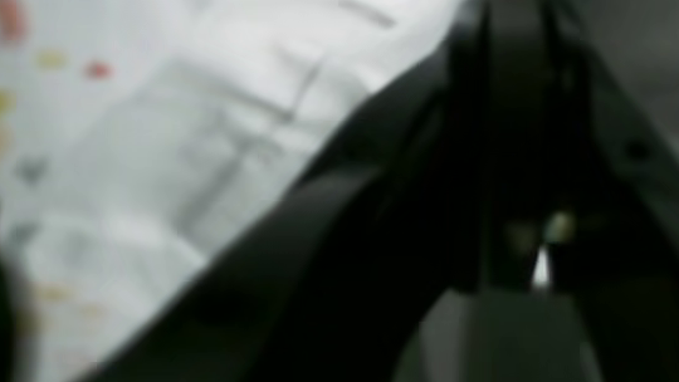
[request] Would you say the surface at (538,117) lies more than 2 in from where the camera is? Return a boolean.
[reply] true
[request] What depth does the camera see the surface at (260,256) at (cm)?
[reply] 7.2 cm
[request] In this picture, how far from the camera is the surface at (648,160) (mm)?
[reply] 77 mm
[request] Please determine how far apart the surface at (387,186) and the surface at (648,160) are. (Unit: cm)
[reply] 3.1 cm
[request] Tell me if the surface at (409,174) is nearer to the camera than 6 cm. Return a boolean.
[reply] false
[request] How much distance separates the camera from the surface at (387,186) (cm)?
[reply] 8.2 cm
